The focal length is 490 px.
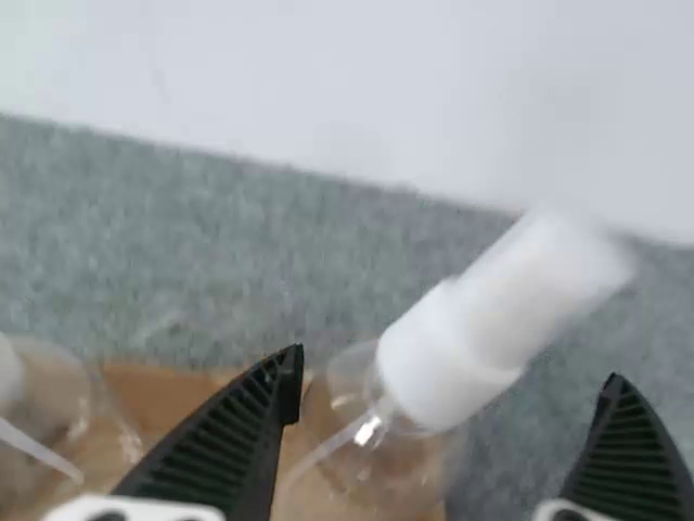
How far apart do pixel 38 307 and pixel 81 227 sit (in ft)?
0.190

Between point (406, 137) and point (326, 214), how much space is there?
0.077m

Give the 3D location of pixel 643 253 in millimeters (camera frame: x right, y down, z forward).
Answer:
(188, -5, 322)

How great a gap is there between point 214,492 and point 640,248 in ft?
1.060

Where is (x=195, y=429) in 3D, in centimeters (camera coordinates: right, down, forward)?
(-3.1, 3.2, 9.3)

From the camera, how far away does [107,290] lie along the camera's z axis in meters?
0.286

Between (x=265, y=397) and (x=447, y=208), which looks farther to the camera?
(x=447, y=208)

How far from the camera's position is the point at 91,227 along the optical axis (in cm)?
30.9

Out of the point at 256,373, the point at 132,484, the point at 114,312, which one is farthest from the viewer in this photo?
the point at 114,312

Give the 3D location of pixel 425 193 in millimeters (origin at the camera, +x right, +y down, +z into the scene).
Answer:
(48, -47, 341)

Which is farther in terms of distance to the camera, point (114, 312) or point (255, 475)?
point (114, 312)

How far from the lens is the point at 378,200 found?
33.5cm

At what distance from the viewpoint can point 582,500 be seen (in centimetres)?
7.4

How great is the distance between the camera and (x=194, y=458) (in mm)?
87

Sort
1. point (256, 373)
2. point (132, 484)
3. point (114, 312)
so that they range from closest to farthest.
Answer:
point (132, 484) < point (256, 373) < point (114, 312)

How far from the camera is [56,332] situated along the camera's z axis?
10.59 inches

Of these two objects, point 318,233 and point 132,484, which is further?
point 318,233

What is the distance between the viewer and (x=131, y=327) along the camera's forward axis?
275mm

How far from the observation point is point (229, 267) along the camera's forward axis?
30.3cm

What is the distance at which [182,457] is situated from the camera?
0.086m

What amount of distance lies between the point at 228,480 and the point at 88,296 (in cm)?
23.8

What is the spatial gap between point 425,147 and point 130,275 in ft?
0.682
